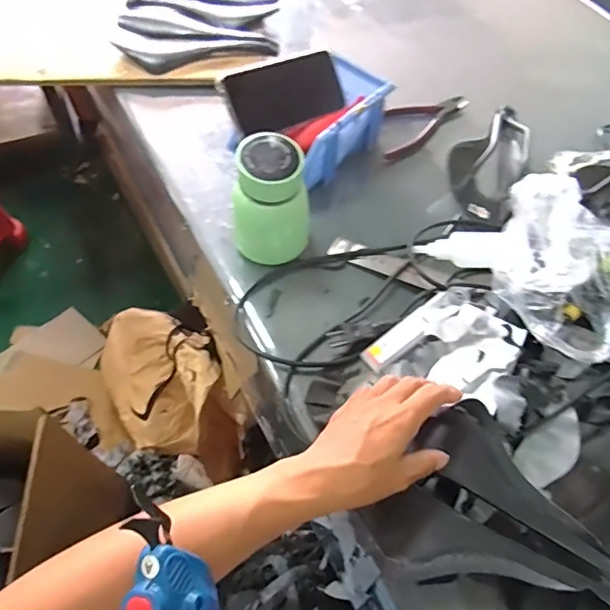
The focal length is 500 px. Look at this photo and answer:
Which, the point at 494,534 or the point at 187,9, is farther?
the point at 187,9

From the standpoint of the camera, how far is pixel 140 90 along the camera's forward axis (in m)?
0.722

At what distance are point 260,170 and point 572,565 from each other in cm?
42.4

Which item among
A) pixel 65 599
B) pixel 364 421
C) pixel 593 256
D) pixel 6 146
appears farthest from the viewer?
pixel 6 146

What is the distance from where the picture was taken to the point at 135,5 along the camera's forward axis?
31.70 inches

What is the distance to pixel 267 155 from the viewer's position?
1.551 ft

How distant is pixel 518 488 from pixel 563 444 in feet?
0.270

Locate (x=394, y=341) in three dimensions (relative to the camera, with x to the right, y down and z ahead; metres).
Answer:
(0.088, 0.037, 0.490)

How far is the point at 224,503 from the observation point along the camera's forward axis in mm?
317

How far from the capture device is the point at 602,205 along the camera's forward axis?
0.589 metres

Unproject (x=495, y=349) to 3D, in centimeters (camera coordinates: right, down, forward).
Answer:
(18.1, 4.4, 47.1)

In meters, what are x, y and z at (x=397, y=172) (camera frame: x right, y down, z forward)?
(0.124, -0.175, 0.678)

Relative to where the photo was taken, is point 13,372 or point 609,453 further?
point 13,372

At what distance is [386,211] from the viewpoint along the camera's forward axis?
0.683 m

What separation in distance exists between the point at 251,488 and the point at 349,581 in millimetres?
168

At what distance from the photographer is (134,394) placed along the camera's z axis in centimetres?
118.1

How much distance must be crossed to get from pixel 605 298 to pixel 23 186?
6.153 feet

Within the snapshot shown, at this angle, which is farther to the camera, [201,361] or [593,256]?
[201,361]

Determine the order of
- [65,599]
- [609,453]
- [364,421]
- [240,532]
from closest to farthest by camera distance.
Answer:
[65,599]
[240,532]
[364,421]
[609,453]

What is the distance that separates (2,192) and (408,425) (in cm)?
185.4

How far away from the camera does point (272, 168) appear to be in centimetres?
46.7

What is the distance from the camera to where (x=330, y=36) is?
0.855m

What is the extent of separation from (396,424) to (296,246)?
10.53 inches
